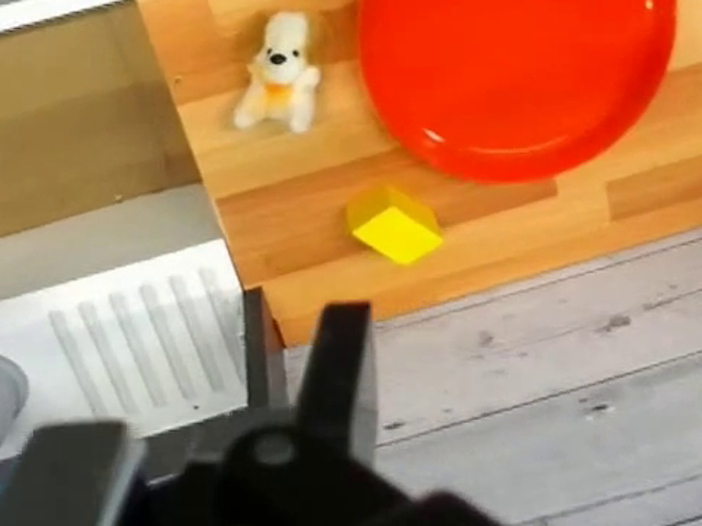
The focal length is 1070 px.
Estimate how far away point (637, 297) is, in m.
0.618
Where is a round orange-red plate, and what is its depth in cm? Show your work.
Location: (516, 9)
Opposite edges: (359, 22), (675, 22)
Apparent size = 675 − 359 = 316 px
True size ≈ 17.4 cm
Depth = focal length × true size ÷ apparent size = 1070 × 17.4 ÷ 316 = 58.9 cm
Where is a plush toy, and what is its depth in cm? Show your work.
Location: (284, 74)
Opposite edges: (273, 117), (292, 12)
Apparent size = √((292 − 273)² + (117 − 12)²) = 107 px
True size ≈ 5.7 cm
Depth = focal length × true size ÷ apparent size = 1070 × 5.7 ÷ 107 = 57.0 cm
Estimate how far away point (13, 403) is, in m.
0.626
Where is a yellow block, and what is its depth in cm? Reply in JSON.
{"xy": [393, 223], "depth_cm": 58.6}
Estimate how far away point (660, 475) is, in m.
0.491
